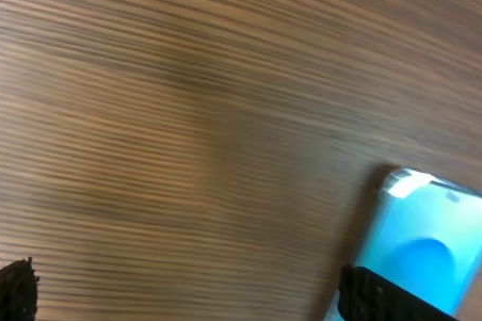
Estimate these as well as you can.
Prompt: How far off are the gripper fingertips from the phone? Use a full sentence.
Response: Right now, the phone is 13 cm from the gripper tips.

